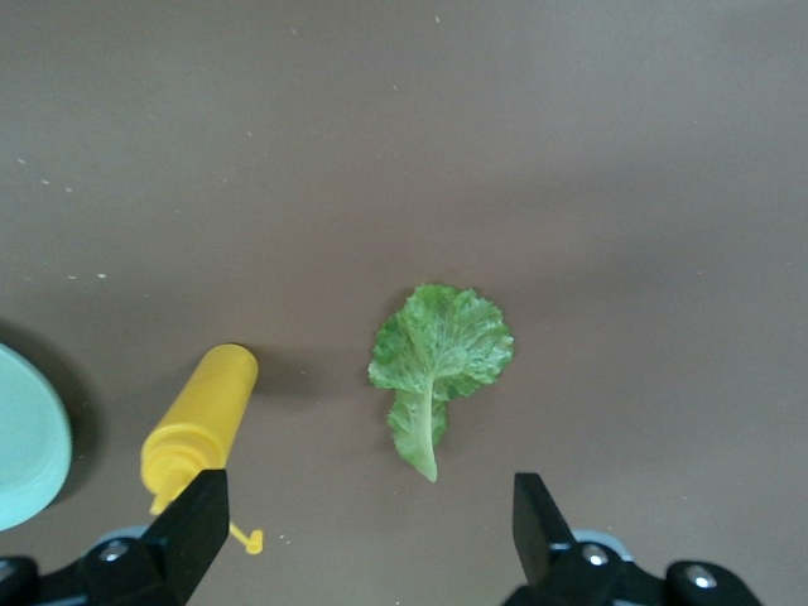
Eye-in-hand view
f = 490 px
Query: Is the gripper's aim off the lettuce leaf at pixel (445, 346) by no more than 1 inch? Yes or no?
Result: no
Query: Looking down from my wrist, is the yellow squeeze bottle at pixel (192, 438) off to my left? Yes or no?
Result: yes
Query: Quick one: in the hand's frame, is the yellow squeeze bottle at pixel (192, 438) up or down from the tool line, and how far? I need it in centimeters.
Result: down by 3.5 centimeters
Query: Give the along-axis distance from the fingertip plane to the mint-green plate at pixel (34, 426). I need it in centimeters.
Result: 24.5 centimeters
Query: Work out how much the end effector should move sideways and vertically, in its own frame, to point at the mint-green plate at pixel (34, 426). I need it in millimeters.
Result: left by 305 millimeters, down by 72 millimeters
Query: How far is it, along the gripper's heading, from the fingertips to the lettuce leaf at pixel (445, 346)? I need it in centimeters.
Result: 25.0 centimeters
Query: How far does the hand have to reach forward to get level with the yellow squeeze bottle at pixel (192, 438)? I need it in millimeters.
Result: 125 millimeters
